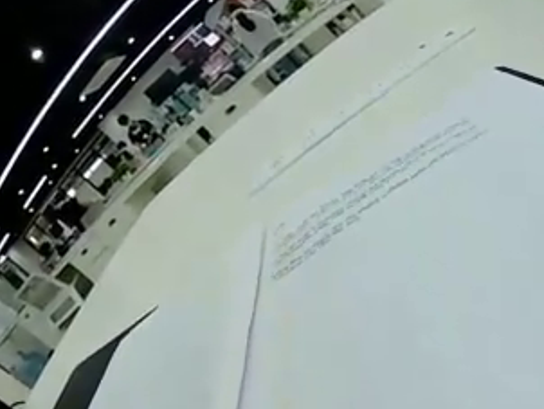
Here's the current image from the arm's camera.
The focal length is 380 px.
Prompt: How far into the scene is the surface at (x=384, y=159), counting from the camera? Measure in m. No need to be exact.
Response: 0.21m

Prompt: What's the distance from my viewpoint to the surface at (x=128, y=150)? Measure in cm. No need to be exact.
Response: 543cm

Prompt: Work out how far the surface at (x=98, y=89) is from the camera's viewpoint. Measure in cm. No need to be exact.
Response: 552cm

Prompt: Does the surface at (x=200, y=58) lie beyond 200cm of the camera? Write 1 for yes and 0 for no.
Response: 1

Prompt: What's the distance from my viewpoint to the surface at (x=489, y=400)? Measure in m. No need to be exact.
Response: 0.07m

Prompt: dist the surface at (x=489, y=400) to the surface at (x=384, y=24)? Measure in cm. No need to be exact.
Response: 68cm

